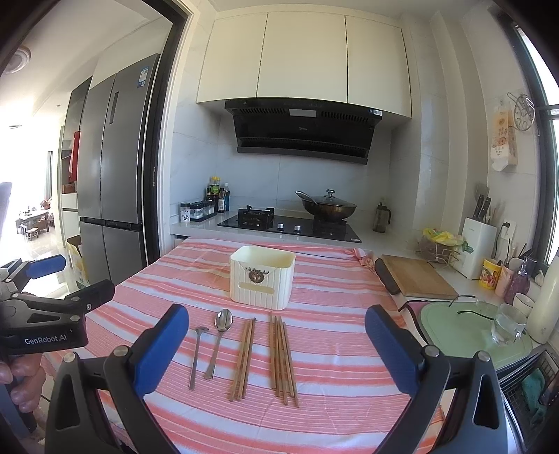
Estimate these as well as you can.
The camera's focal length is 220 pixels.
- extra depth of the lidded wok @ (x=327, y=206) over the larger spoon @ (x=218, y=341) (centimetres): 65.4
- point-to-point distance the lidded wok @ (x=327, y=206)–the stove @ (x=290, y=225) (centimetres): 24.2
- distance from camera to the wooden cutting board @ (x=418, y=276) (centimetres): 60.6
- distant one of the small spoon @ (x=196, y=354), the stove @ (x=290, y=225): stove
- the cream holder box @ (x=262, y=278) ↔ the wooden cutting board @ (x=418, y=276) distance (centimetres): 52.2
